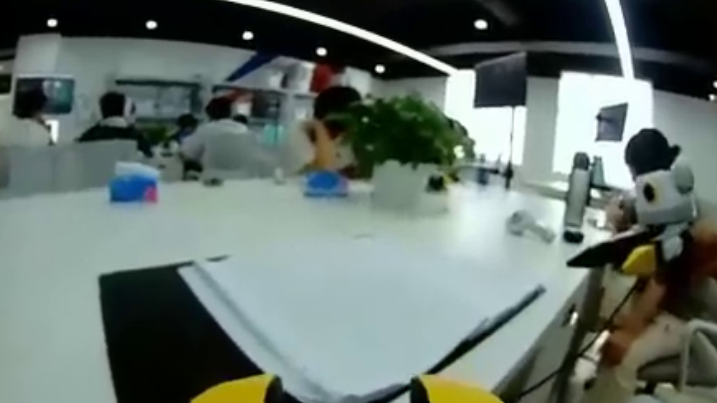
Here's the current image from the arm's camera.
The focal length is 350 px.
Operator: Someone behind the camera has a finger on the monitor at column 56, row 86. Should I tell them to slide it left or right to reach the potted plant?
Robot: right
Operator: In image pixel coordinates, with x growing rightward, does the potted plant have a larger x value than the monitor?
Robot: yes
Operator: If a function returns true when its first argument is farther from the camera, does `check(the monitor, the potted plant)` return true?
Robot: yes
Operator: If the monitor were picked up and set down right beside the potted plant, would it have moved mostly away from the camera or toward the camera?
Robot: toward the camera
